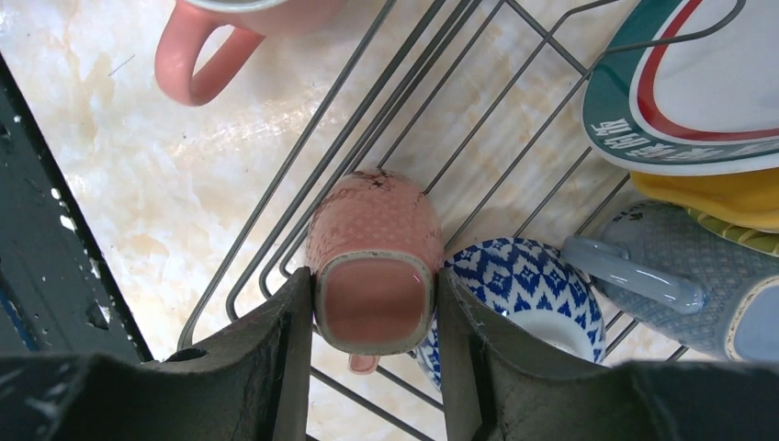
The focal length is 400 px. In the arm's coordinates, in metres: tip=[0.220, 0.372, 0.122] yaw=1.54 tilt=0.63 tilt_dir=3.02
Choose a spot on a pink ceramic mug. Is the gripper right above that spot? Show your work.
Pink ceramic mug: pixel (279, 20)
Spot straight below the gripper: (379, 278)
Offset right in the image ≈ -0.036 m
Offset up in the image ≈ 0.093 m
Image right, in the arm's axes = (cos(yaw), sin(yaw)) = (cos(1.54), sin(1.54)) = (0.031, 1.000)
Image up, in the arm's axes = (-sin(yaw), cos(yaw)) = (-1.000, 0.031)
Move = offset right × image right + offset up × image up = -0.036 × (0.031, 1.000) + 0.093 × (-1.000, 0.031) = (-0.094, -0.033) m
Goal = tip + move = (0.220, 0.372) + (-0.094, -0.033) = (0.126, 0.339) m
Distance to move = √((-0.094)² + (-0.033)²) = 0.100 m
Lined up (within 0.02 m)? 0.100 ≥ 0.02, so no
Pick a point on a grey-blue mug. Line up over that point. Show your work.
Grey-blue mug: pixel (691, 282)
Spot straight below the gripper: (379, 278)
Offset right in the image ≈ 0.134 m
Offset up in the image ≈ -0.009 m
Image right, in the arm's axes = (cos(yaw), sin(yaw)) = (cos(1.54), sin(1.54)) = (0.031, 1.000)
Image up, in the arm's axes = (-sin(yaw), cos(yaw)) = (-1.000, 0.031)
Move = offset right × image right + offset up × image up = 0.134 × (0.031, 1.000) + (-0.009) × (-1.000, 0.031) = (0.013, 0.134) m
Goal = tip + move = (0.220, 0.372) + (0.013, 0.134) = (0.233, 0.506) m
Distance to move = √(0.013² + 0.134²) = 0.135 m
Lined up before the move (within 0.02 m)? 0.135 ≥ 0.02, so no
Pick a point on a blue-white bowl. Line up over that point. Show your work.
Blue-white bowl: pixel (523, 282)
Spot straight below the gripper: (379, 278)
Offset right in the image ≈ 0.077 m
Offset up in the image ≈ -0.023 m
Image right, in the arm's axes = (cos(yaw), sin(yaw)) = (cos(1.54), sin(1.54)) = (0.031, 1.000)
Image up, in the arm's axes = (-sin(yaw), cos(yaw)) = (-1.000, 0.031)
Move = offset right × image right + offset up × image up = 0.077 × (0.031, 1.000) + (-0.023) × (-1.000, 0.031) = (0.025, 0.076) m
Goal = tip + move = (0.220, 0.372) + (0.025, 0.076) = (0.245, 0.448) m
Distance to move = √(0.025² + 0.076²) = 0.080 m
Lined up before the move (within 0.02 m)? 0.080 ≥ 0.02, so no
